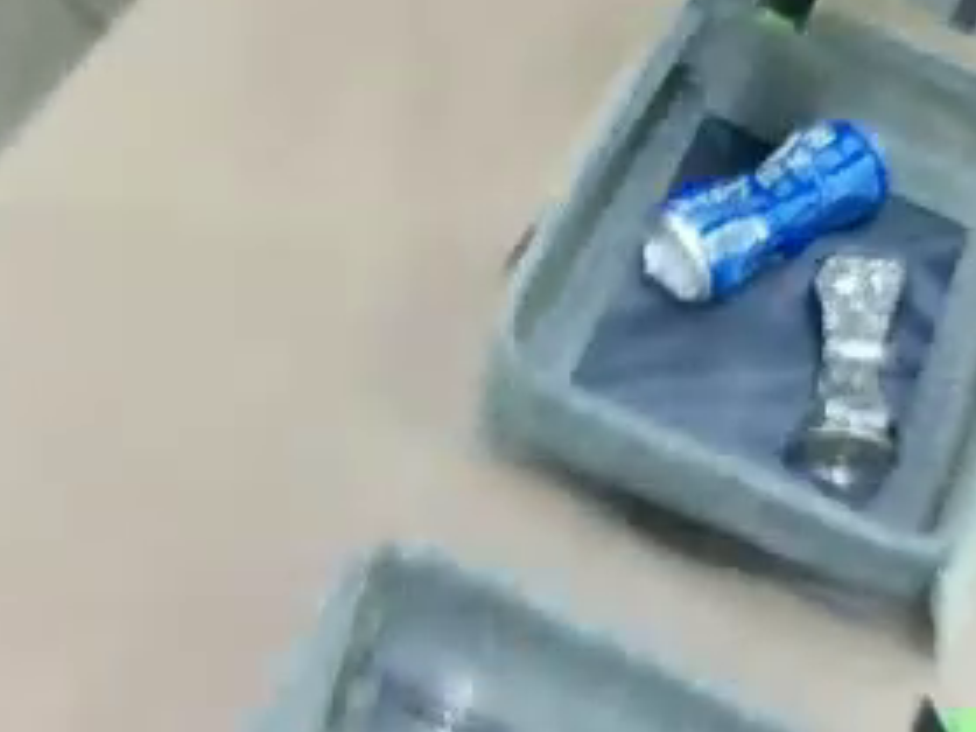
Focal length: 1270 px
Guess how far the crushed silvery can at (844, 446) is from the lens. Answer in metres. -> 0.591 metres
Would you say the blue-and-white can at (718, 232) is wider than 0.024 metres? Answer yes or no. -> yes
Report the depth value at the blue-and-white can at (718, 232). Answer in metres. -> 0.605 metres
